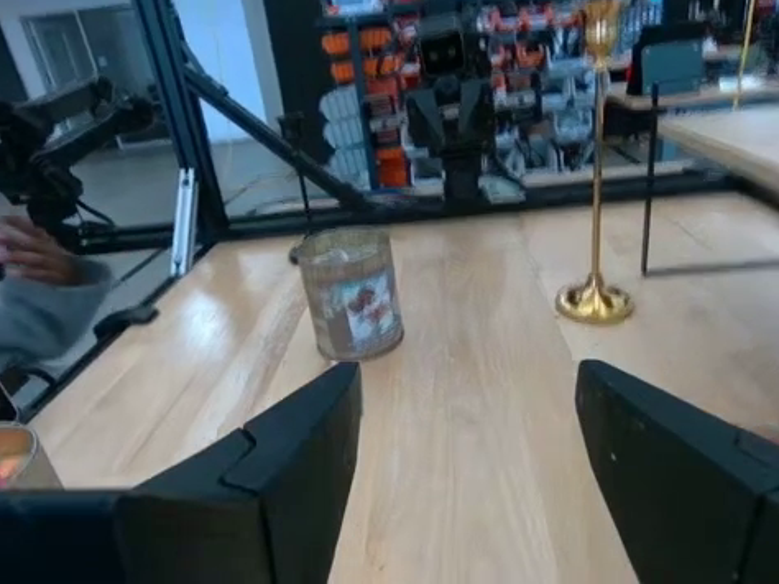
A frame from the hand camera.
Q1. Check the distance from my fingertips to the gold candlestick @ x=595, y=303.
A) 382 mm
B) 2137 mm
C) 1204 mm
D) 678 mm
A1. A

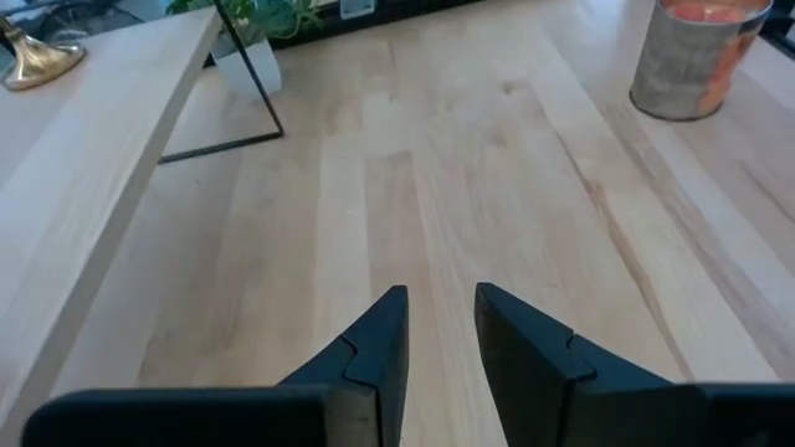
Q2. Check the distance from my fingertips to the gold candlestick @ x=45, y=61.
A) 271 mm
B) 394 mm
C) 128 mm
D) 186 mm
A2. B

